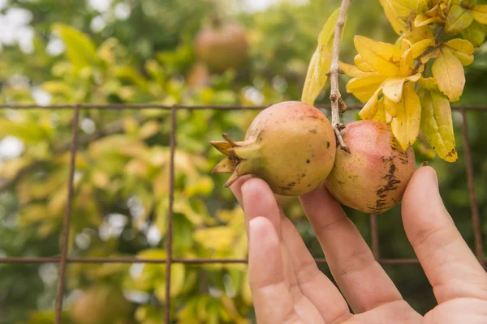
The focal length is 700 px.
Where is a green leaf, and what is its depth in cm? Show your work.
Location: (320, 61)
Opposite edges: (308, 104), (335, 10)
Size in pixels = √((335 - 308)² + (104 - 10)²) = 98 px
True size ≈ 5.1 cm
Distance = focal length × true size / size in pixels = 700 × 5.1 / 98 = 36.4 cm
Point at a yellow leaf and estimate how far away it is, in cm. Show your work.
Location: (438, 124)
Opposite edges: (428, 90), (449, 161)
Size in pixels = √((449 - 428)² + (161 - 90)²) = 74 px
True size ≈ 3.7 cm
Distance = focal length × true size / size in pixels = 700 × 3.7 / 74 = 35.0 cm
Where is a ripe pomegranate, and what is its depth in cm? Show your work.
Location: (283, 148)
Opposite edges: (215, 168), (334, 138)
Size in pixels = √((334 - 215)² + (168 - 138)²) = 123 px
True size ≈ 5.7 cm
Distance = focal length × true size / size in pixels = 700 × 5.7 / 123 = 32.4 cm
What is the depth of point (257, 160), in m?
0.324
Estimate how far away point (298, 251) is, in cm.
36.5
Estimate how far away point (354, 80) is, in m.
0.363
